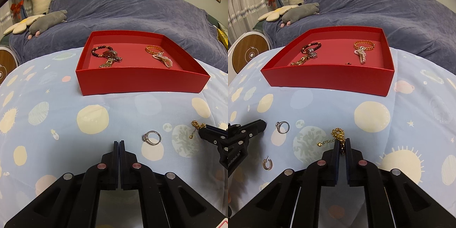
(1) Need the closer of the red open box seen at 141,84 and the spot at 166,171 to the camera.
a: the red open box seen at 141,84
b: the spot at 166,171
Solution: b: the spot at 166,171
(2) Figure out whether the spot at 153,54 or the spot at 106,135 is nearer the camera.
a: the spot at 106,135
b: the spot at 153,54
Solution: a: the spot at 106,135
(3) the spot at 131,32 further from lens than the spot at 172,180
a: No
b: Yes
Solution: b: Yes
(4) Distance of the spot at 128,157 from the lens?
a: 9.1 cm
b: 37.0 cm
c: 18.3 cm
d: 74.7 cm
Solution: a: 9.1 cm
(5) At what distance from the camera does the spot at 82,60 appear?
a: 15.9 cm
b: 8.0 cm
c: 31.5 cm
d: 4.1 cm
Solution: a: 15.9 cm
